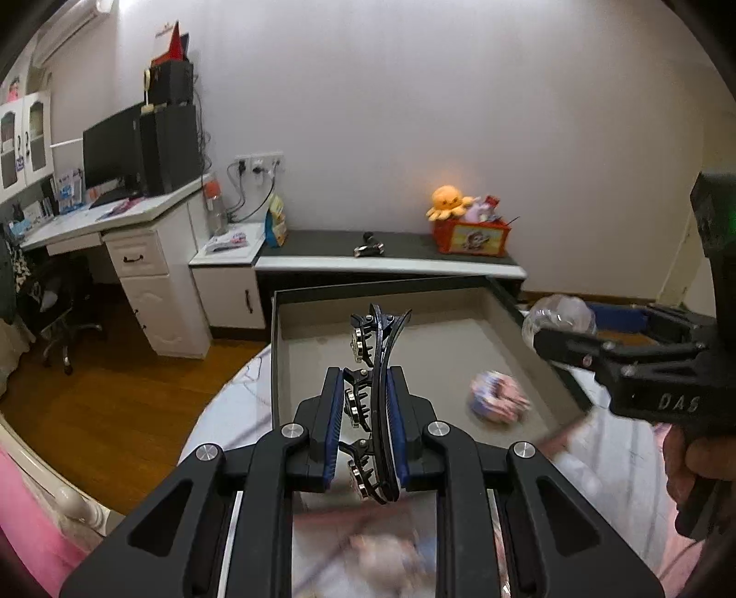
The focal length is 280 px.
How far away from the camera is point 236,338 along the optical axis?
1.281 metres

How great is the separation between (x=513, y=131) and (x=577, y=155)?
47.7cm

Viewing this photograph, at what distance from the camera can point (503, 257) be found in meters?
1.237

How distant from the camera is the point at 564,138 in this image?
1036mm

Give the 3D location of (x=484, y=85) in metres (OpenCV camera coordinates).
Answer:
(0.572, -1.004, 0.932)

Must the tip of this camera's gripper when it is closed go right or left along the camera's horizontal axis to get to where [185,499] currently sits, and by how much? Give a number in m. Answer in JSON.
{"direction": "left", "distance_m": 0.046}

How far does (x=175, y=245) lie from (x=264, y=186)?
51.4cm

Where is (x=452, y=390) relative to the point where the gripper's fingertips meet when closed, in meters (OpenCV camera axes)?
(0.096, 0.057, 0.146)

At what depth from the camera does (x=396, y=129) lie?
1.091 m

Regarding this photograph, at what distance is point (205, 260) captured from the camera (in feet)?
3.395

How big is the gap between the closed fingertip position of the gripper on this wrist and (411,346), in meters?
0.205

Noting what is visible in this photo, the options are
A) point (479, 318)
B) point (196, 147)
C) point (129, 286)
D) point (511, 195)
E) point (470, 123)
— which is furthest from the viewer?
point (511, 195)

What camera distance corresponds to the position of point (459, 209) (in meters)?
1.120

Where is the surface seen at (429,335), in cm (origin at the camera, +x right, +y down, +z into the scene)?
(8.5, 4.0, 34.3)

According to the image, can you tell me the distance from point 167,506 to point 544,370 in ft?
1.081

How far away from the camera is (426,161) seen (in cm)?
117.8

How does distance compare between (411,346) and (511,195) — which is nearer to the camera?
(411,346)

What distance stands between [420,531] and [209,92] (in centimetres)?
155.6

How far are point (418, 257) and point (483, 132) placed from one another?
27.89 inches

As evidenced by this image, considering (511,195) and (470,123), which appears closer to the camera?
(470,123)

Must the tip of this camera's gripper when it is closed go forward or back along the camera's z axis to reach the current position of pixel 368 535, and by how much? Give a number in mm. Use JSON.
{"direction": "forward", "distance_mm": 30}

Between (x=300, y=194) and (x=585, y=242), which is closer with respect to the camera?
(x=300, y=194)

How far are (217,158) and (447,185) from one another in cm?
109.1

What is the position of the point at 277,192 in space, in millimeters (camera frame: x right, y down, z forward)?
(-399, -530, 1246)

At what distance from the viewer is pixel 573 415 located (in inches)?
8.14

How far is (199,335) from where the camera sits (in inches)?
44.86

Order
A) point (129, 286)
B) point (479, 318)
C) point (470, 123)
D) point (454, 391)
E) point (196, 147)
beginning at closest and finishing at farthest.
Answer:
point (454, 391) < point (479, 318) < point (129, 286) < point (196, 147) < point (470, 123)
